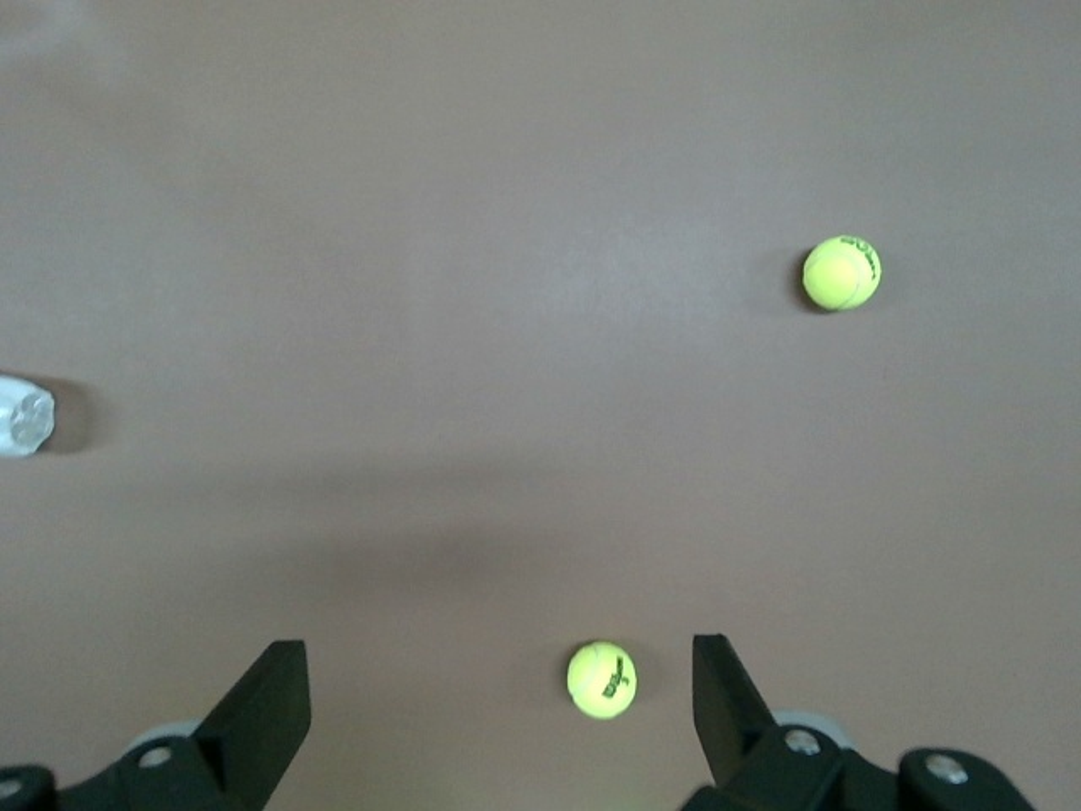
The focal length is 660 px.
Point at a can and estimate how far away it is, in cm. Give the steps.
Position in the image: (26, 418)
Edges: (27, 381), (27, 455)
Span in the image = 455 − 381 = 74 px
Real span ≈ 7.3 cm
Depth = focal length × real span / span in the image = 660 × 7.3 / 74 = 65.1 cm
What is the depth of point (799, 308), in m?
0.645
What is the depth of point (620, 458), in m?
0.660
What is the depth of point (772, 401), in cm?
65.4
